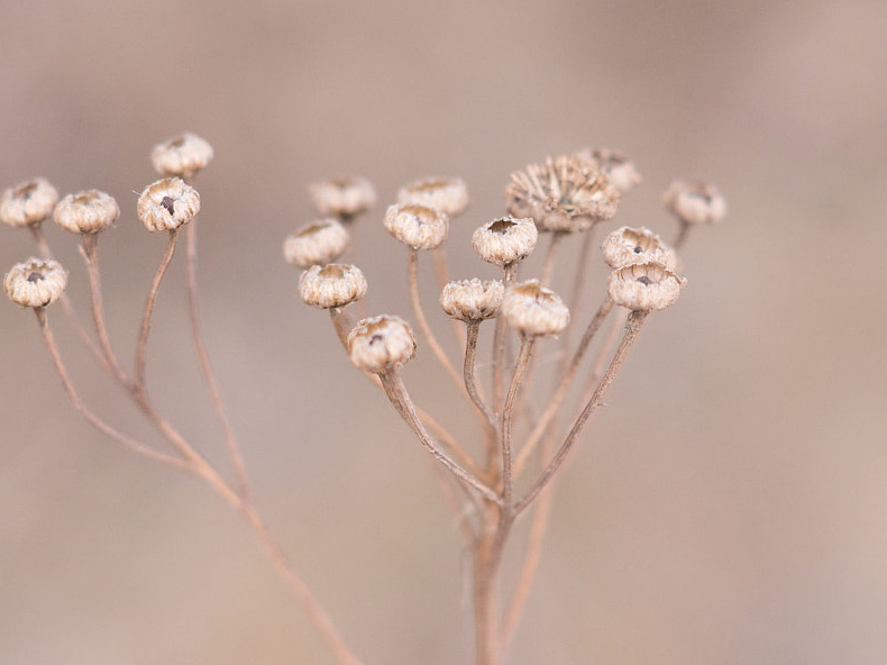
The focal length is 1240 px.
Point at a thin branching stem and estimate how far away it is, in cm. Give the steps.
Pixel: (206, 367)
Opposite edges: (188, 224), (241, 493)
Apparent size = √((241 - 188)² + (493 - 224)²) = 274 px
Actual size ≈ 3.1 cm
Distance = focal length · actual size / apparent size = 1240 · 3.1 / 274 = 14.0 cm
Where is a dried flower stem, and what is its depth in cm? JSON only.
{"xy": [277, 563], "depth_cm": 14.4}
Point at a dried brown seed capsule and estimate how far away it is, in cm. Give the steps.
Pixel: (561, 194)
Opposite edges: (505, 192), (615, 197)
Apparent size = √((615 - 505)² + (197 - 192)²) = 110 px
Actual size ≈ 1.2 cm
Distance = focal length · actual size / apparent size = 1240 · 1.2 / 110 = 13.5 cm
